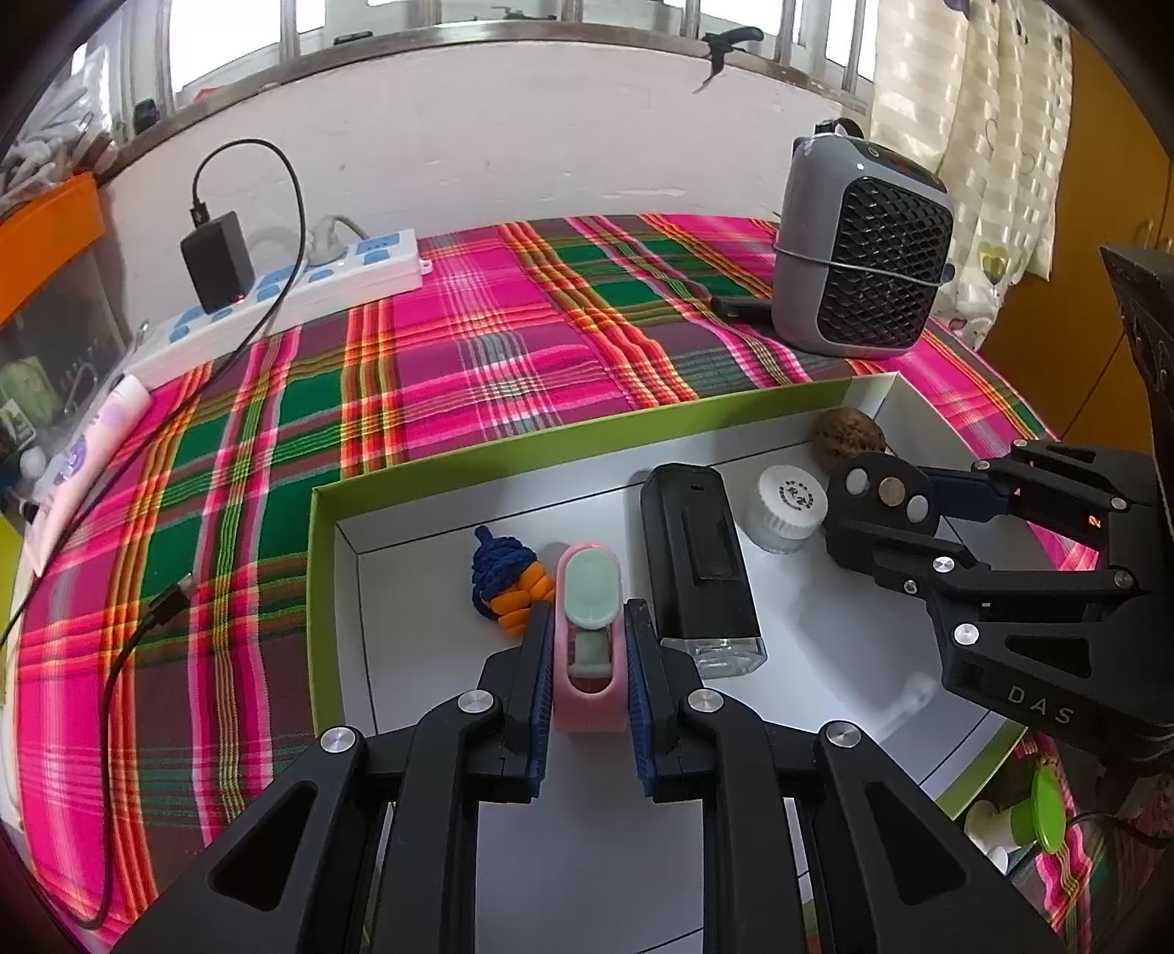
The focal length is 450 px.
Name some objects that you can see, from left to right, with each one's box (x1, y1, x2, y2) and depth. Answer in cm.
black plastic device: [641, 463, 761, 641]; 11.8 cm
gray portable heater: [712, 120, 954, 358]; 16.9 cm
white bottle cap: [743, 465, 828, 553]; 13.8 cm

